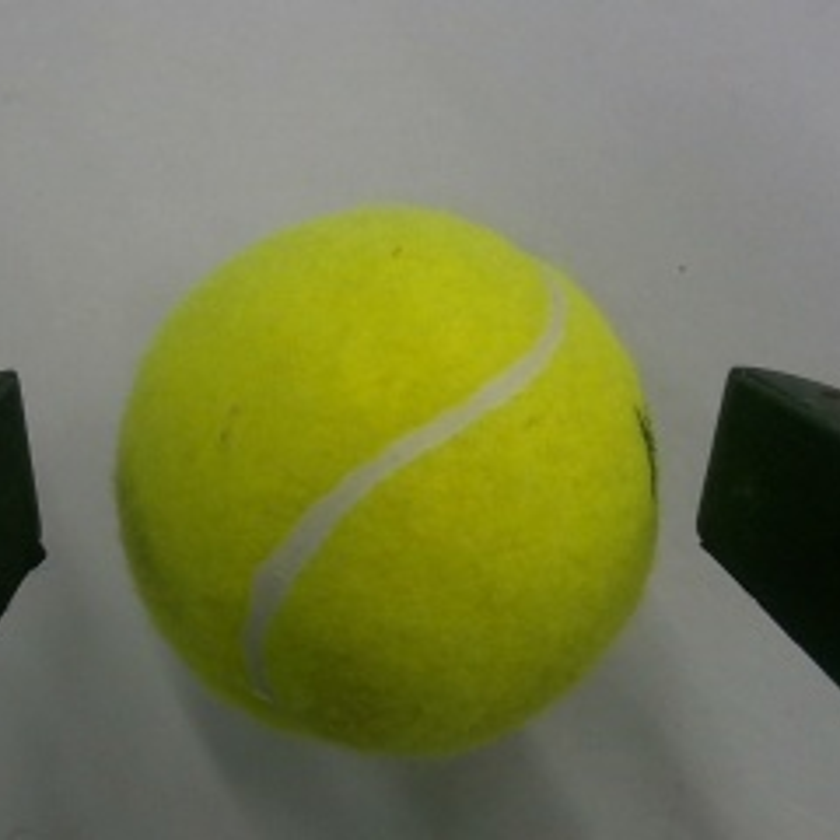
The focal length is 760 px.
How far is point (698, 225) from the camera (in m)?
0.139
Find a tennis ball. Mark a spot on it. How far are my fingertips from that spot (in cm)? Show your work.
Where the fingertips would meet: at (374, 464), depth ~ 11.2 cm
Tennis ball: at (383, 481), depth ~ 6.9 cm
Forward = object depth - fingertip depth = 6.9 - 11.2 = -4.3 cm
Right of the fingertips ~ -0.3 cm
Down from the fingertips ~ -0.1 cm
Total distance = sqrt(forward**2 + right**2 + down**2) = sqrt((-4.3)**2 + (-0.3)**2 + (-0.1)**2) = 4.3 cm
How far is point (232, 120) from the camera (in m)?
0.146
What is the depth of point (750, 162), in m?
0.141
